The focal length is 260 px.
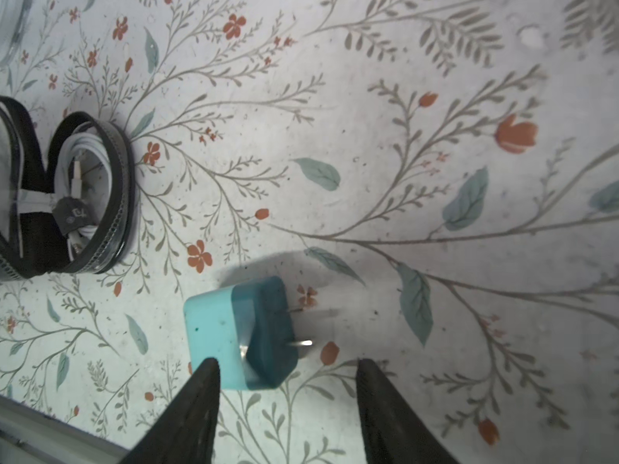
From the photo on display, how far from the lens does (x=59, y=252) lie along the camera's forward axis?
0.165m

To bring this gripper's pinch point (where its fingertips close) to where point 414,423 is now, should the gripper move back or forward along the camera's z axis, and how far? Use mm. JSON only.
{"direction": "back", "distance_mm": 27}

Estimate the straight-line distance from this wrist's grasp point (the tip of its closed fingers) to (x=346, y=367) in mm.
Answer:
34

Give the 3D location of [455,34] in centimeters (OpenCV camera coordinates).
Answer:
(5.7, -7.3, 10.7)

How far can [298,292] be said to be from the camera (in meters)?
0.128

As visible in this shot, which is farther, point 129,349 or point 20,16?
point 20,16

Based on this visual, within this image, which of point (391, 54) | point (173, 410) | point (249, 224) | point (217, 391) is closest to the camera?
point (173, 410)

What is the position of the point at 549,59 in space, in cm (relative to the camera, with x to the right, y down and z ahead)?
(8.4, -5.7, 9.8)

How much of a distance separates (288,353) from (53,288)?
0.222m

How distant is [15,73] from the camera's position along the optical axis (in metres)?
0.230

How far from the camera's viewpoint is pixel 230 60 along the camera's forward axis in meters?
0.143

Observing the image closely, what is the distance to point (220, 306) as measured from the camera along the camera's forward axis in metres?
0.111

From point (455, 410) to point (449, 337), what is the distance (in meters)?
0.026

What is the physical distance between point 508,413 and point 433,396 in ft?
0.078

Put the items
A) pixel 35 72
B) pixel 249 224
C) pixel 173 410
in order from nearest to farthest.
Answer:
pixel 173 410, pixel 249 224, pixel 35 72

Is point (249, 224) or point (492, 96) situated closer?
point (492, 96)

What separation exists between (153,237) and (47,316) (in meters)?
0.145

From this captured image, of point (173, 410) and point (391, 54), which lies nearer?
point (173, 410)

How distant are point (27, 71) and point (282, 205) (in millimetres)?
301

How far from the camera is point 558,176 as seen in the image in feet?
0.317

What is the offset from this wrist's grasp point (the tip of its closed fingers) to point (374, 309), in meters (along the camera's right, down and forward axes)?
(0.035, -0.018, 0.020)

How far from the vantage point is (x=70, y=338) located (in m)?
0.192

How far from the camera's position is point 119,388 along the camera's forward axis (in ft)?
0.563

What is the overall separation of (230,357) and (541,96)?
150mm

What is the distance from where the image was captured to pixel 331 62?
4.84 inches

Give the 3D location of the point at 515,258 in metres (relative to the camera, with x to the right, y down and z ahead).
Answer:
(0.074, 0.009, 0.100)

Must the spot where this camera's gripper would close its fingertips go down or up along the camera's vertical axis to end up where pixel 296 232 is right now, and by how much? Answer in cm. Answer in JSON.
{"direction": "up", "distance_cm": 4.9}
